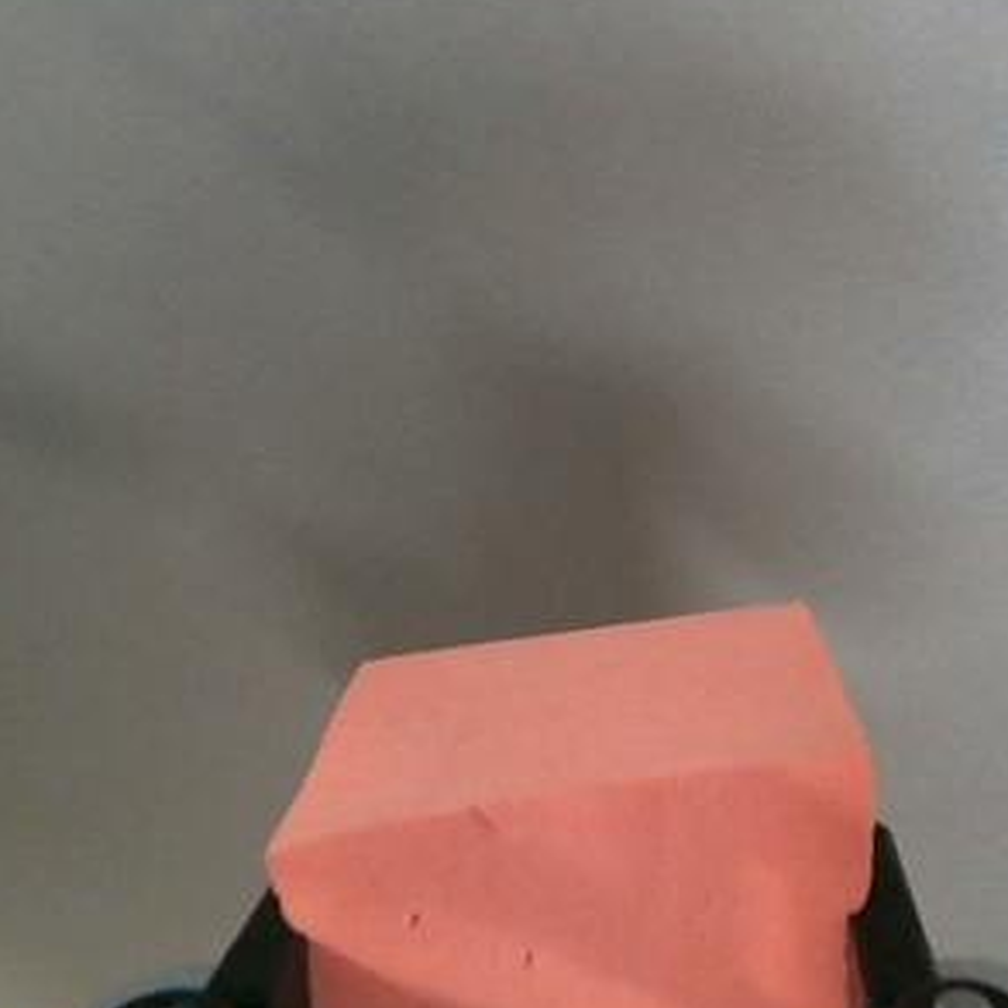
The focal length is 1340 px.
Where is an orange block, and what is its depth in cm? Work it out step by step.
Location: (565, 858)
Edges: (287, 911), (851, 911)
Apparent size = 851 - 287 = 564 px
Physical size ~ 5.6 cm
Distance = focal length * physical size / apparent size = 1340 * 5.6 / 564 = 13.3 cm
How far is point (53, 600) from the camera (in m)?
0.28
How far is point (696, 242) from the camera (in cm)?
25.4
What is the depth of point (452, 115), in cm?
25.7
